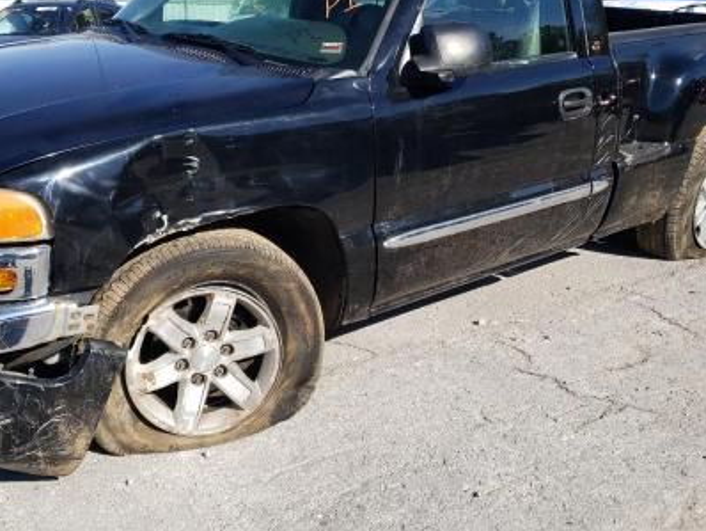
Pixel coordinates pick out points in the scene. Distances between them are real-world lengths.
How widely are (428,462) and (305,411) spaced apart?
0.57 metres

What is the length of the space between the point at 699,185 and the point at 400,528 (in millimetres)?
3281

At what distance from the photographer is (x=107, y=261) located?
9.20ft

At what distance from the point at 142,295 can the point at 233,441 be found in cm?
74

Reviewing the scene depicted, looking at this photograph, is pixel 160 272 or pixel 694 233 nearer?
pixel 160 272

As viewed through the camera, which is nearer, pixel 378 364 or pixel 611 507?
pixel 611 507

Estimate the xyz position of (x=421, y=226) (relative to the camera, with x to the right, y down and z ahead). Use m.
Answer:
(0.26, -0.15, 3.70)

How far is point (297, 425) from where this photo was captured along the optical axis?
3.55 m

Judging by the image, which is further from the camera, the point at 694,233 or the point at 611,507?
the point at 694,233

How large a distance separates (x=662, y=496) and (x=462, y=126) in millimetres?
1509

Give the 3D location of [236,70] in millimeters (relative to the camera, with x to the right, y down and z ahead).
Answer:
(-419, -703, 3367)

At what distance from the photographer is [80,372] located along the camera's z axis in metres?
2.78

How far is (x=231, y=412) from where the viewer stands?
3.37 meters

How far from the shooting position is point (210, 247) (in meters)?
3.06

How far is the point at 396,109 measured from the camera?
3.46m

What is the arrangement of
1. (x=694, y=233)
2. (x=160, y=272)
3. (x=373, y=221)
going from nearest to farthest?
(x=160, y=272)
(x=373, y=221)
(x=694, y=233)

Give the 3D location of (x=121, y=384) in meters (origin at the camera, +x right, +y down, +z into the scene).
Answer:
(-0.75, 0.39, 3.07)

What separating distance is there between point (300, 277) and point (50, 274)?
3.07 feet

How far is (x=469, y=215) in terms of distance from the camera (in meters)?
3.89

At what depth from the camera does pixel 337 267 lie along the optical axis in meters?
3.51

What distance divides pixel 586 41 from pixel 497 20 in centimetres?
52

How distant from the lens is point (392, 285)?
371 centimetres

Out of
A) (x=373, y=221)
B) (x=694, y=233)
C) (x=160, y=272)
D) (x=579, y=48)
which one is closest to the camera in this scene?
(x=160, y=272)
